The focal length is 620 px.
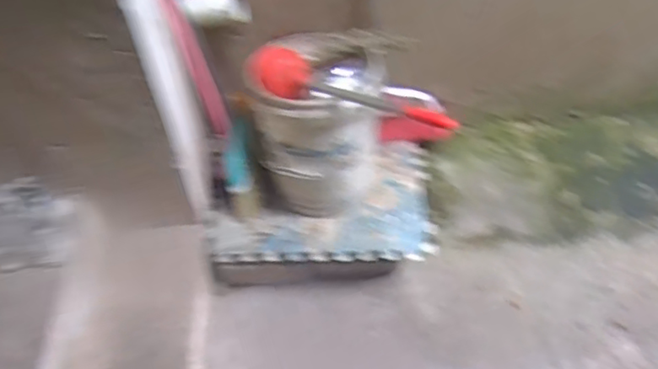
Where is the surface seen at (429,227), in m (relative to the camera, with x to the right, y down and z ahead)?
(0.257, 0.111, 1.577)

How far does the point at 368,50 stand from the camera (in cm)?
146.0

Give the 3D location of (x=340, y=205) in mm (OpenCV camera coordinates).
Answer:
(28, 51, 1527)

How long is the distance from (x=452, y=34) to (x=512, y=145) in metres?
0.38

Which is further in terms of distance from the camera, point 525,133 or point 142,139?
point 525,133

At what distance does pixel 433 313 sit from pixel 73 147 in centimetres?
93.5

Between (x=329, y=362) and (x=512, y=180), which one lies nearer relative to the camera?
(x=329, y=362)

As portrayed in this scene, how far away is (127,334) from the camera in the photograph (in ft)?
4.65

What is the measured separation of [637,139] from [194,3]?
129.7 cm

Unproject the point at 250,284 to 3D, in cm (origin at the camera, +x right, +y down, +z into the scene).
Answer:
(-20.5, 26.2, 162.2)

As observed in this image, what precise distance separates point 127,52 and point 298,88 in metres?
0.39

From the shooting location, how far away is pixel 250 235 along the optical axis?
156.2 cm

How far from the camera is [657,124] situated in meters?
1.79

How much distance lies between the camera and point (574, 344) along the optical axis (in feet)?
4.93

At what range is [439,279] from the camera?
163.7cm

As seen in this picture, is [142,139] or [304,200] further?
[304,200]

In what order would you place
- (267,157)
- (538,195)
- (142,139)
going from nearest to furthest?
(142,139), (267,157), (538,195)

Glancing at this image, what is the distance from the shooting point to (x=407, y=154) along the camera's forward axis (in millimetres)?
1741

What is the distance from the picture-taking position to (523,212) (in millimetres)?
1741

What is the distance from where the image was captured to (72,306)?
52.45 inches

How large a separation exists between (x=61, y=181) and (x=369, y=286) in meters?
0.80

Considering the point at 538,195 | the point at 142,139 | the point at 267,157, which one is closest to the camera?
the point at 142,139

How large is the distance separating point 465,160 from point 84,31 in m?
1.08
